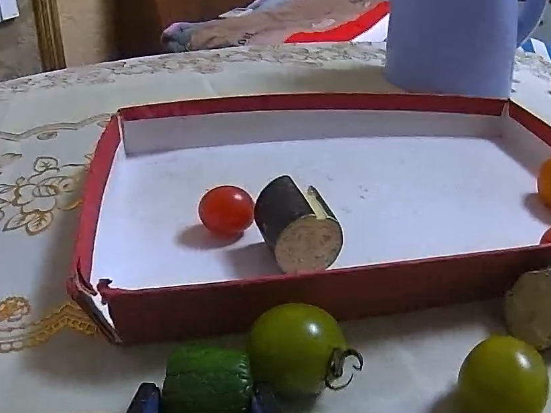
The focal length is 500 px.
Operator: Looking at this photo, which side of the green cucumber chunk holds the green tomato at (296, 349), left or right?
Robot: right
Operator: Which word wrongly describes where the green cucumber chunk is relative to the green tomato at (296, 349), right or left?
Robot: right
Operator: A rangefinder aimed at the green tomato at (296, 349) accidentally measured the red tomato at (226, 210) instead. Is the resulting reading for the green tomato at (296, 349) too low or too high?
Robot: too high
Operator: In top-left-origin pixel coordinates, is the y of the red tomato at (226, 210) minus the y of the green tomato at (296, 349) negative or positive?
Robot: negative
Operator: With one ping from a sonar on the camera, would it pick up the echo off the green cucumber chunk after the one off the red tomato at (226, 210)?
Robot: no
